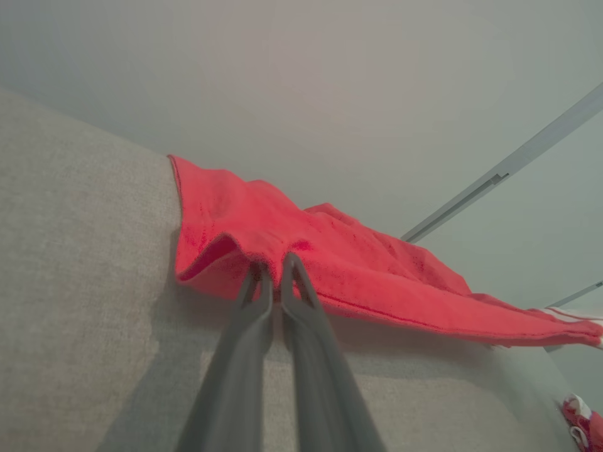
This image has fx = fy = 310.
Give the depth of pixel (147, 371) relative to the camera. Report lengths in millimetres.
Approximately 134 millimetres.
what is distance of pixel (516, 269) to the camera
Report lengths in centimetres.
The camera is 99.0 centimetres from pixel (516, 269).
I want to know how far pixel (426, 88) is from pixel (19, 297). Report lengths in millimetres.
It's about 515 millimetres.
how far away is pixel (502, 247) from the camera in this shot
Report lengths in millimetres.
That's 881 millimetres.
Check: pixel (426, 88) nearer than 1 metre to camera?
yes
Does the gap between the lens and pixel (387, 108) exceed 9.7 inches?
yes
